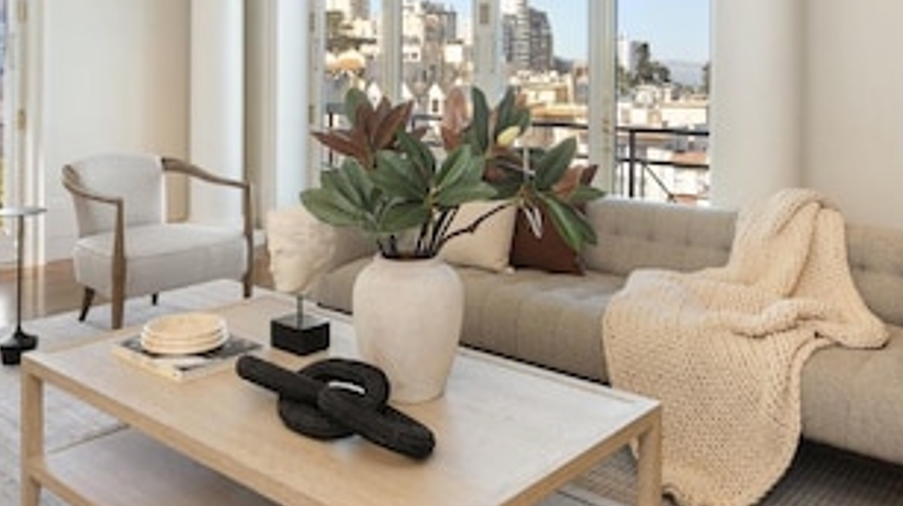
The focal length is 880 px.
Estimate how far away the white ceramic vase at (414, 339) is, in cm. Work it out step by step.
Edge pixels: (405, 259), (405, 407)
Physical span ≈ 33.1 cm
Span in pixels = 407 − 259 = 148 px
Depth = focal length × physical span / span in pixels = 880 × 33.1 / 148 = 196.8 cm
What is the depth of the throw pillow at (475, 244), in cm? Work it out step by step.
Edge pixels: (440, 251), (510, 251)
Physical span ≈ 27.7 cm
Span in pixels = 510 − 440 = 70 px
Depth = focal length × physical span / span in pixels = 880 × 27.7 / 70 = 348.2 cm
